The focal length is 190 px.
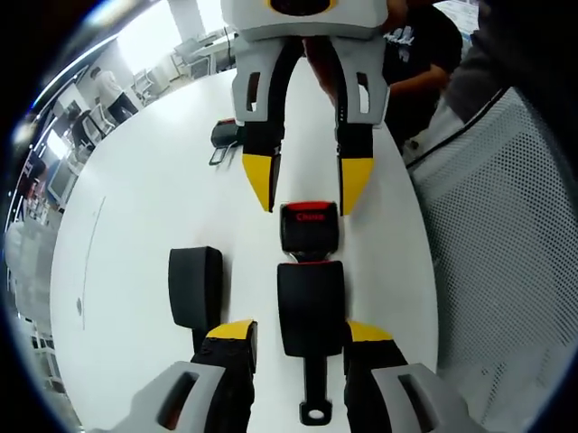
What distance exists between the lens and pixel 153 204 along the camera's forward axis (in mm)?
218

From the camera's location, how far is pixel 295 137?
23.3 centimetres

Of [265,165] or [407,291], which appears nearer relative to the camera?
[265,165]

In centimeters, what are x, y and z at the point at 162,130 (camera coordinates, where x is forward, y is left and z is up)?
(30.1, 29.8, 22.1)

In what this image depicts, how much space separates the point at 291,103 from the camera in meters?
0.270

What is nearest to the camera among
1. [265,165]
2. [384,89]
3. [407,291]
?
[384,89]

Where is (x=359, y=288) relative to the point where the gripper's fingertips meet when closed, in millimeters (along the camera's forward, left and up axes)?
(42, -52, 7)

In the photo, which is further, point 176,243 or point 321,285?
point 176,243

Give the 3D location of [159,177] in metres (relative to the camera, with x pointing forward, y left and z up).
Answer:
(0.238, 0.219, 0.085)

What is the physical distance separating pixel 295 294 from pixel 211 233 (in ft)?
0.382

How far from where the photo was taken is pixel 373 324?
14.4 centimetres

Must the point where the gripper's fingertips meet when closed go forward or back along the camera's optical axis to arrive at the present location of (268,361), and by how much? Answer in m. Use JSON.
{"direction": "forward", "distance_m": 0.025}

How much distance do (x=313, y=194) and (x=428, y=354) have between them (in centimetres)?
20.7

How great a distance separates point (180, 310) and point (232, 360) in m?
0.111

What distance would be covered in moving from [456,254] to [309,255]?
6.22 inches

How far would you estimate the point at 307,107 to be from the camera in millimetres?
260

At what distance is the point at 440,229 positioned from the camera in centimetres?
17.2

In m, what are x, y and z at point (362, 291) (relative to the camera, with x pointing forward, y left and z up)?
(0.156, -0.058, -0.054)

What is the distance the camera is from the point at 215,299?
15.0 centimetres

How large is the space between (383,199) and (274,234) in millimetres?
120

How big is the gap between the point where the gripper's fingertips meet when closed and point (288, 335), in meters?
0.024

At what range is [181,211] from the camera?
0.677 ft

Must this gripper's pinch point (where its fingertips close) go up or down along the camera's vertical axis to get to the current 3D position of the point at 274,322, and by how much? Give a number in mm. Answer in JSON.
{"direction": "down", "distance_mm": 22}

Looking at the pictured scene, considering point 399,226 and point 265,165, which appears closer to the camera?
point 265,165

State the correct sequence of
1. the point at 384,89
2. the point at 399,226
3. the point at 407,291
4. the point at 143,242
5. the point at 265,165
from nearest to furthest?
the point at 384,89
the point at 265,165
the point at 407,291
the point at 399,226
the point at 143,242

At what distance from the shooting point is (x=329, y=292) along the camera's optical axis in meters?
0.129

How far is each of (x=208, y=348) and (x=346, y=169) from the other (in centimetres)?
12.8
